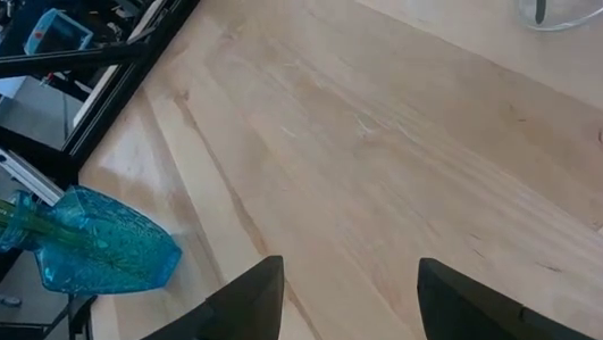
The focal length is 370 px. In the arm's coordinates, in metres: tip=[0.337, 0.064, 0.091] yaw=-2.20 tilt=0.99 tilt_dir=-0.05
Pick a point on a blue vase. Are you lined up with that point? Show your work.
Blue vase: at (106, 254)
Spot straight below the gripper: (466, 309)
Gap right in the image ≈ -0.236 m
Gap up in the image ≈ 0.052 m
Image right, in the arm's axes = (cos(yaw), sin(yaw)) = (cos(-2.20), sin(-2.20)) = (-0.589, -0.808)
Image up, in the arm's axes = (-sin(yaw), cos(yaw)) = (0.808, -0.589)
Move = gap right × image right + gap up × image up = -0.236 × (-0.589, -0.808) + 0.052 × (0.808, -0.589) = (0.181, 0.160) m
Target = tip + move = (0.337, 0.064) + (0.181, 0.160) = (0.518, 0.224) m
Distance to move = √(0.181² + 0.160²) = 0.242 m
Lined up (within 0.02 m)? 0.242 ≥ 0.02, so no
